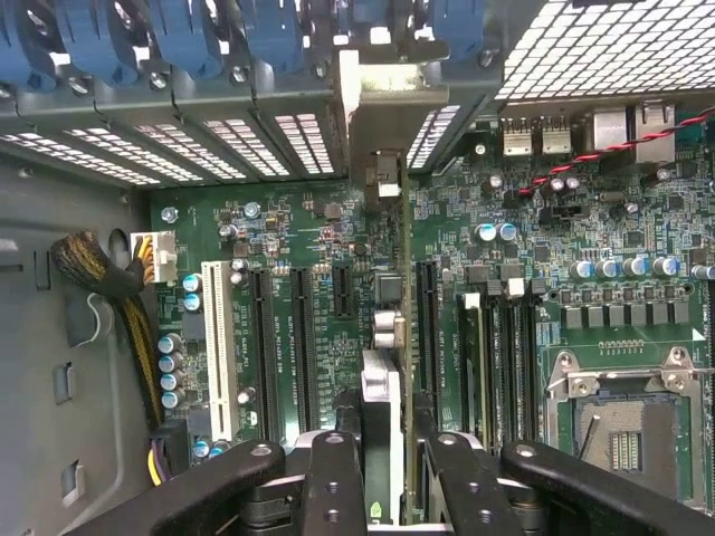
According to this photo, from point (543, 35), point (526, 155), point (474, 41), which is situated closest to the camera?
point (474, 41)

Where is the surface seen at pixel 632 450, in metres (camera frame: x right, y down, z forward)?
(0.139, 0.089, 0.218)

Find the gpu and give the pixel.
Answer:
(382, 385)

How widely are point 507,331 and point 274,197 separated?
13.4cm

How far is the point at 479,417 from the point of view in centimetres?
21.7

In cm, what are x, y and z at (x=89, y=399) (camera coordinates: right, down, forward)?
(-10.9, 5.2, 17.9)

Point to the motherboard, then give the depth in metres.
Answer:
(313, 225), 0.220 metres

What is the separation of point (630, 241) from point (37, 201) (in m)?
0.256

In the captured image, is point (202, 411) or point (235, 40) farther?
point (202, 411)

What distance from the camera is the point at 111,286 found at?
16.1cm

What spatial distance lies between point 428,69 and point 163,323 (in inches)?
7.08

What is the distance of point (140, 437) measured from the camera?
0.215 metres

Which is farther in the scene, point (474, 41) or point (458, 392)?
point (458, 392)

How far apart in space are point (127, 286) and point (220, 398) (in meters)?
0.074

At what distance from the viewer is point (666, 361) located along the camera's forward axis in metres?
0.217

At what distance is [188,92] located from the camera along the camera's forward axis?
4.34 inches

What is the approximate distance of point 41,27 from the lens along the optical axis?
0.337ft

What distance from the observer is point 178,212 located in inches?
8.74

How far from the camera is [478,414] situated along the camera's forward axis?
0.217 m
